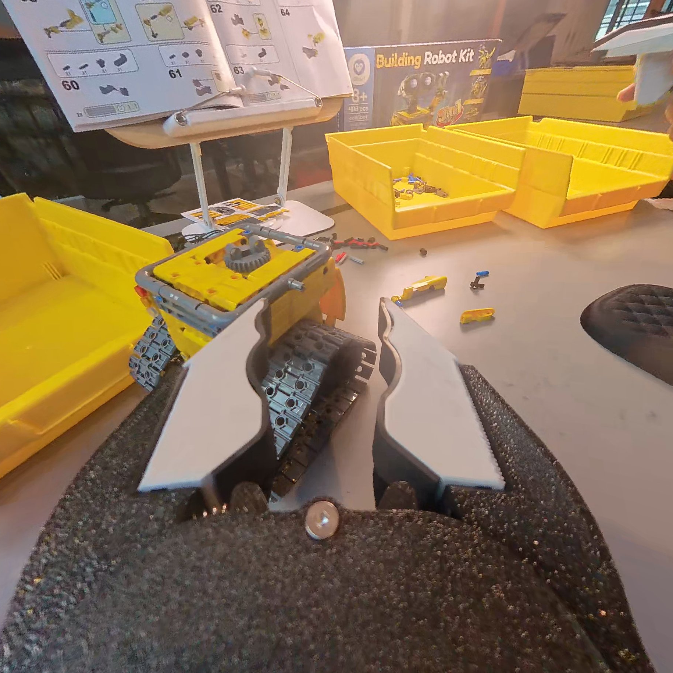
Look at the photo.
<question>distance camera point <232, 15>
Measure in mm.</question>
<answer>337</answer>
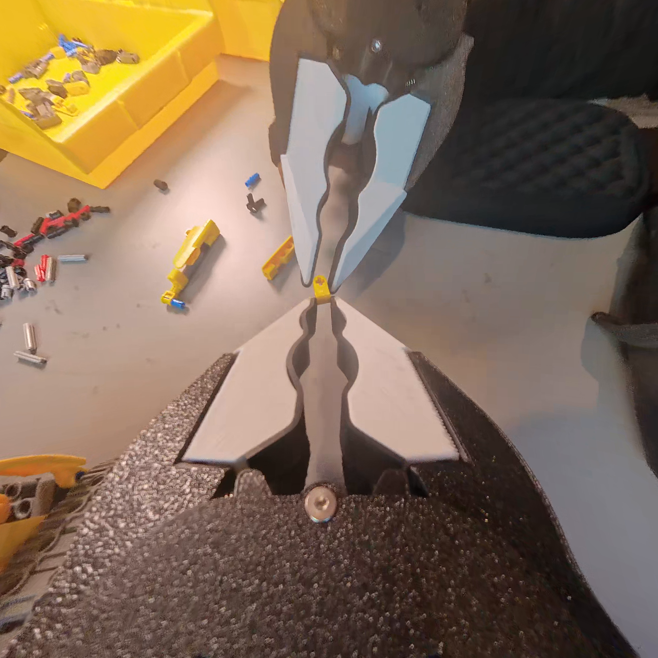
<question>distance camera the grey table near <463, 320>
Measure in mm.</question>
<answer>176</answer>
